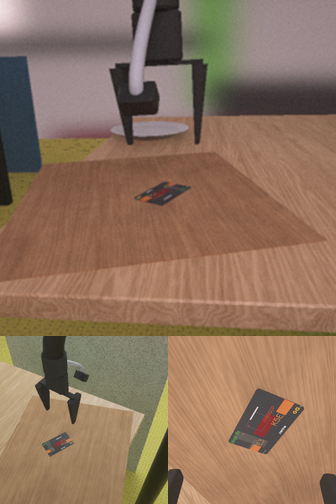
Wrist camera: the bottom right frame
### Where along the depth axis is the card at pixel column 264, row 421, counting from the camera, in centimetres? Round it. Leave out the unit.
20

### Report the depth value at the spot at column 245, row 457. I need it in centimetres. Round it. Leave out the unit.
24

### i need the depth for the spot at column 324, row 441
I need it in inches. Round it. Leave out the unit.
9

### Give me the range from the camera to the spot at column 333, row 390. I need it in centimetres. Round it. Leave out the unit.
17

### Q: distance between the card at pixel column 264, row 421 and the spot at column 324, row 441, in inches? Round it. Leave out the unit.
3

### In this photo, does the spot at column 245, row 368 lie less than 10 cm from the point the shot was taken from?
No.

